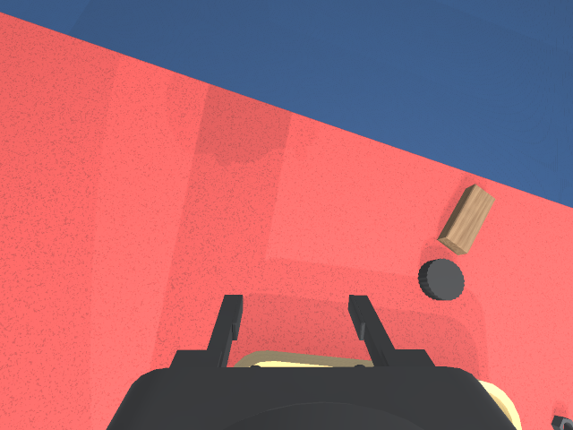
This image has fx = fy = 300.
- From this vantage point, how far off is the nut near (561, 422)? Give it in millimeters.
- I'd say 286 millimeters.
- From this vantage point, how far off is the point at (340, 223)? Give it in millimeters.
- I'd say 313 millimeters.
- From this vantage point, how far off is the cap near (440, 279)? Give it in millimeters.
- I'd say 298 millimeters.
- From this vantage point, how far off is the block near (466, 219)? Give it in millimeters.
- I'd say 319 millimeters.
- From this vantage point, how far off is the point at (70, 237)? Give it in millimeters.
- I'd say 270 millimeters.
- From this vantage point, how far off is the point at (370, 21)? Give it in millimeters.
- I'd say 1456 millimeters.
